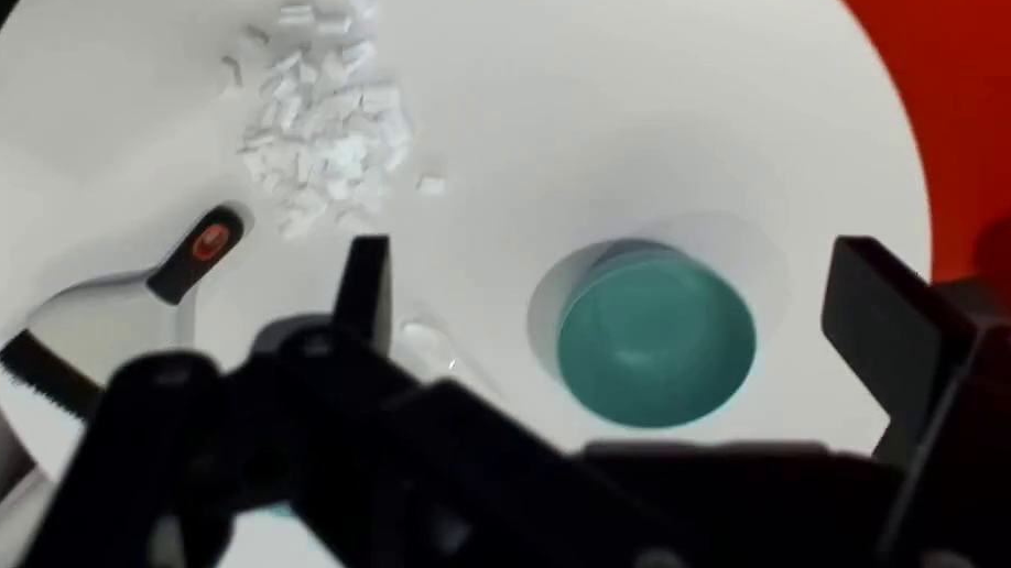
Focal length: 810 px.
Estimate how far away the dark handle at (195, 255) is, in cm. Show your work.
True span ≈ 10.5 cm
Endpoints: (156, 295), (236, 214)
Span in the image = √((236 − 156)² + (295 − 214)²) = 114 px
Depth = focal length × true span ÷ span in the image = 810 × 10.5 ÷ 114 = 74.6 cm
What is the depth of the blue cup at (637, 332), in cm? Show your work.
True span ≈ 16.9 cm
Endpoints: (571, 297), (739, 387)
Span in the image = √((739 − 571)² + (387 − 297)²) = 191 px
Depth = focal length × true span ÷ span in the image = 810 × 16.9 ÷ 191 = 71.7 cm
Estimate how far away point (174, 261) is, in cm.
72.2
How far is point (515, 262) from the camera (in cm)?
74.1
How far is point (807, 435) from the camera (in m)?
0.80
